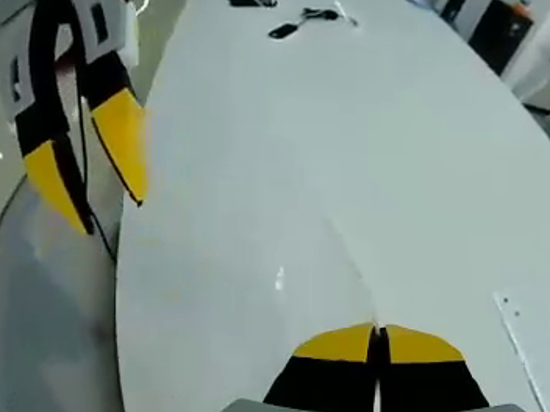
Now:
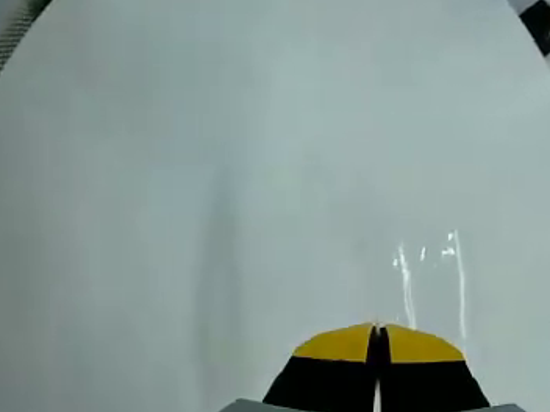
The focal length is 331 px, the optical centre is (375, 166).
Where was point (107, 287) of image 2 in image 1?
[207, 366]
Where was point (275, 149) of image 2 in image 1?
[261, 286]
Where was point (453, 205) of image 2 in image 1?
[378, 278]
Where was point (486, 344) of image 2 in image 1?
hidden
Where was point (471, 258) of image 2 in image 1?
[395, 307]
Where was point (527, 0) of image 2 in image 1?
[479, 8]
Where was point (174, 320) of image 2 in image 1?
[237, 371]
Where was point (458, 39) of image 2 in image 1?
[382, 131]
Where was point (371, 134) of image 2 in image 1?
[312, 257]
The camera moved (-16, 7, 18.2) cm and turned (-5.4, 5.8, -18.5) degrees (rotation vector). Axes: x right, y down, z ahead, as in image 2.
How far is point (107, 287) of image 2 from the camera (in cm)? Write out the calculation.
Same point in image 1: (207, 366)
Lens distortion: too large to triangulate
Depth by eye ≈ 10.7 cm
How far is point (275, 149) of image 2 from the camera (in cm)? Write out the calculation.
Same point in image 1: (261, 286)
Lens distortion: too large to triangulate
Depth by eye ≈ 20.4 cm
